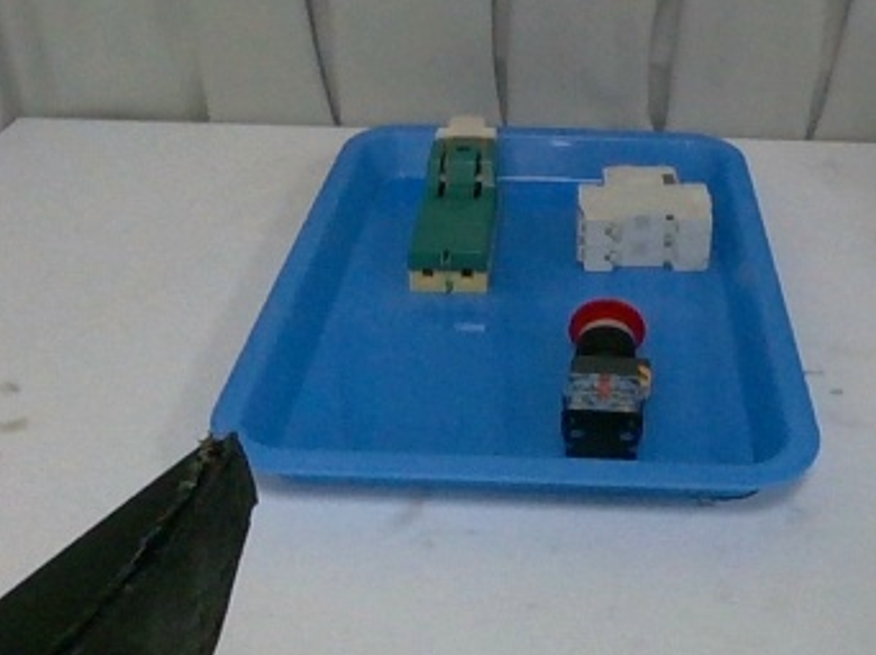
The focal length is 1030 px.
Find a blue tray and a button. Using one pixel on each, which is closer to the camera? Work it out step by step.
Blue tray: at (380, 377), depth ~ 51.7 cm
Button: at (608, 382), depth ~ 46.2 cm
Comparison: 46.2 < 51.7
Closer: button
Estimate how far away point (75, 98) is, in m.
0.76
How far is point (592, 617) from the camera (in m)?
0.40
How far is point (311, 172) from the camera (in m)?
0.70
